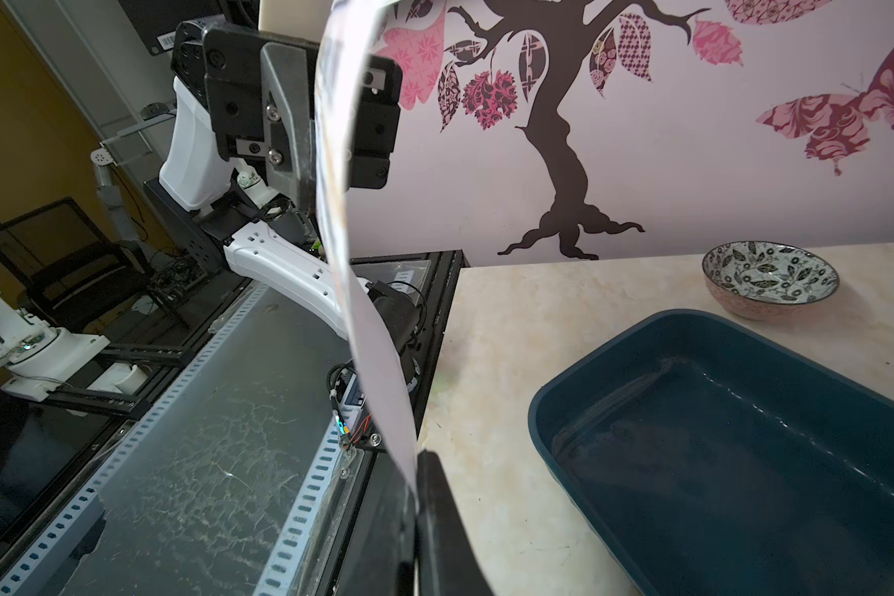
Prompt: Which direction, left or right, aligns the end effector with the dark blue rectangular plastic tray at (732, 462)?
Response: Right.

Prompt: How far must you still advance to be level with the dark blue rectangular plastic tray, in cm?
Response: 15.4 cm.

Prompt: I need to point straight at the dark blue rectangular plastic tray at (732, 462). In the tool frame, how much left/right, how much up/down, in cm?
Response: 29.6 cm to the right, 19.6 cm down.

